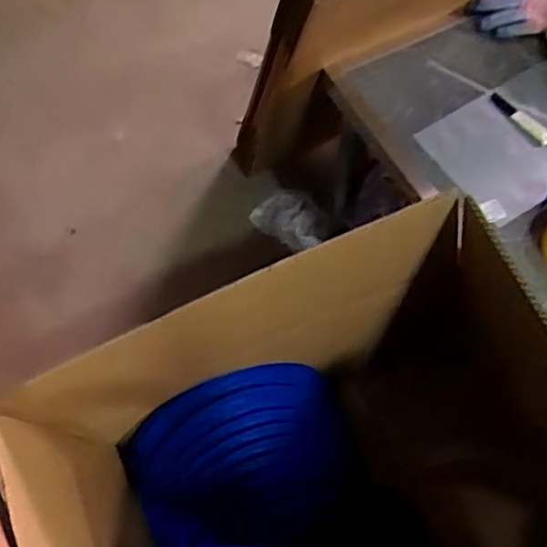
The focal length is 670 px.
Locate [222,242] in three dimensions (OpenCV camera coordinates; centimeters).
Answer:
(-10.3, -6.2, 135.6)

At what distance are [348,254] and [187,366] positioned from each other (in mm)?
272

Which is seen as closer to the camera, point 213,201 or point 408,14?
point 408,14

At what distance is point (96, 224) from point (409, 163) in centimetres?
72.7

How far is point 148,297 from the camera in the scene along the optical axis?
129.3cm

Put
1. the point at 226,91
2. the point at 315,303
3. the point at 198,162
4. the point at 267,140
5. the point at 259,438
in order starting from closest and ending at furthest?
the point at 315,303 < the point at 259,438 < the point at 267,140 < the point at 198,162 < the point at 226,91

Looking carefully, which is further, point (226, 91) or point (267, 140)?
point (226, 91)

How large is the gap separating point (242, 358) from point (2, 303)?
0.720 m

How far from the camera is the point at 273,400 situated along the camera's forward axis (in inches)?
35.77

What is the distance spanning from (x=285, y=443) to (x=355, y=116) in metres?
0.460

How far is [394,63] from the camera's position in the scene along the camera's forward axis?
3.240ft

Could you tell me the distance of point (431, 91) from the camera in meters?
0.973

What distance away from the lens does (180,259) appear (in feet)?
4.423

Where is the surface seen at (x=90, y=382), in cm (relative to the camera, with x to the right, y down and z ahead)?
(-21.0, 12.5, 75.8)

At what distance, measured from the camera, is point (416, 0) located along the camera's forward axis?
908 mm

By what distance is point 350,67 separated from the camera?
3.281 ft

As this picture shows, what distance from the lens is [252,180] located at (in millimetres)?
1425

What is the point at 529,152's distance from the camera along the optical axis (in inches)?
35.84

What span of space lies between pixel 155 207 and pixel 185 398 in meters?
0.626

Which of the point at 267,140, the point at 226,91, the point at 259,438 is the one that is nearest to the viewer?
the point at 259,438

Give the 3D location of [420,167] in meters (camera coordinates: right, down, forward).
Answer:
(0.195, -0.140, 0.913)

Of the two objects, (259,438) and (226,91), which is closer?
(259,438)

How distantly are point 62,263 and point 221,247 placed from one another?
0.326 meters
